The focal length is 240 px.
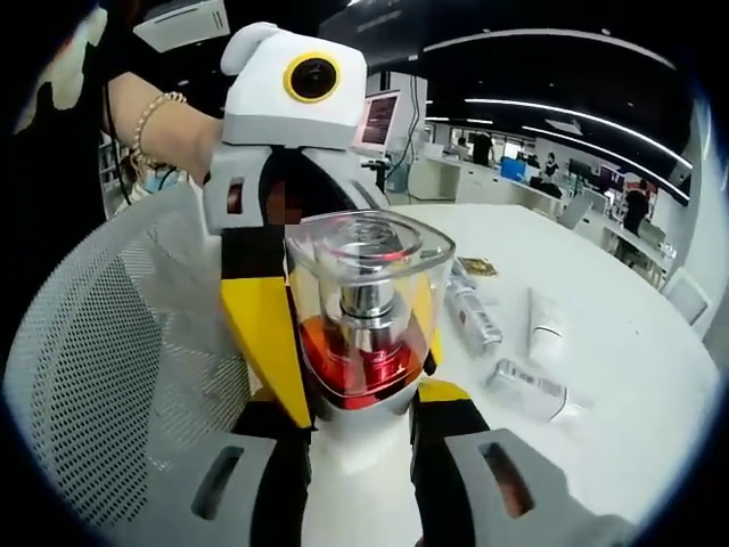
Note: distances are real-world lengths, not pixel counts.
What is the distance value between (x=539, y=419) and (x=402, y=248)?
228 mm

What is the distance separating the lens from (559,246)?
538 millimetres

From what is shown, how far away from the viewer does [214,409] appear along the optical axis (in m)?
0.161

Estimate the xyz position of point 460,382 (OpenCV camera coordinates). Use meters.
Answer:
(0.095, 0.103, 0.200)

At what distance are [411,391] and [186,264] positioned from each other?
31.4 centimetres

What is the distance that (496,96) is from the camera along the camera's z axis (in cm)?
339.6

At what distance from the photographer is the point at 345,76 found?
0.300ft

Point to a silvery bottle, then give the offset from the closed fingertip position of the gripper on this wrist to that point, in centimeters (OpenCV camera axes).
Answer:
(473,313), offset (11.4, -1.1, 11.9)

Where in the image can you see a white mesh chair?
(114,365)

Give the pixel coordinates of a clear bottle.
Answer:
(531, 386)

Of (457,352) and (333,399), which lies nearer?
(333,399)

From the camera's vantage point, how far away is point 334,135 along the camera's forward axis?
118mm

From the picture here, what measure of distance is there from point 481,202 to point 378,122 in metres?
2.321

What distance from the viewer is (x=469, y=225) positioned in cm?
60.1

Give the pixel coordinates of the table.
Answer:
(615, 422)

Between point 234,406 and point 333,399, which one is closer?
point 333,399

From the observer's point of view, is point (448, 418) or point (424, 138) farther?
point (424, 138)

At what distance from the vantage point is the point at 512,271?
0.391 m

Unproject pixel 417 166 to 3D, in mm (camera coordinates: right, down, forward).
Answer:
(897, -1707, 3484)

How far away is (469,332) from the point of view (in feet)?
0.797

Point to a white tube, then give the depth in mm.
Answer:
[547, 325], 222 mm

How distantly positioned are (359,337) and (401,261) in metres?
0.023
